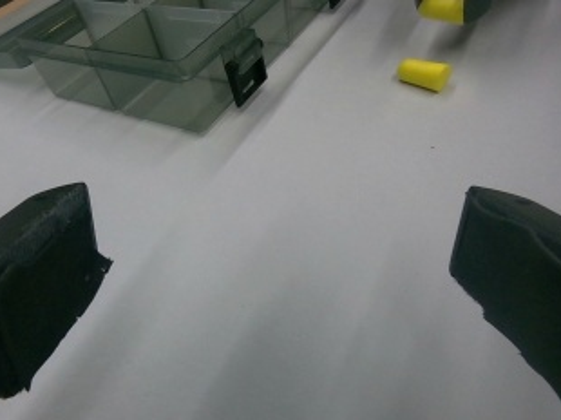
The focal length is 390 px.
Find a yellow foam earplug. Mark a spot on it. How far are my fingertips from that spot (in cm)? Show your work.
Where the fingertips would meet: pixel (281, 239), depth ≈ 11.2 cm
Yellow foam earplug: pixel (426, 75), depth ≈ 19.1 cm
Ahead = object depth - fingertip depth = 19.1 - 11.2 = 7.9 cm
Right of the fingertips ≈ 7.8 cm
Down from the fingertips ≈ -7.6 cm
Straight-line distance = √(ahead² + right² + down²) = √(7.9² + 7.8² + (-7.6)²) = 13.5 cm
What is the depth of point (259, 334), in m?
0.129
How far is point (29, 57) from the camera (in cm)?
23.2
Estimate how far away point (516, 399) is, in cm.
10.6
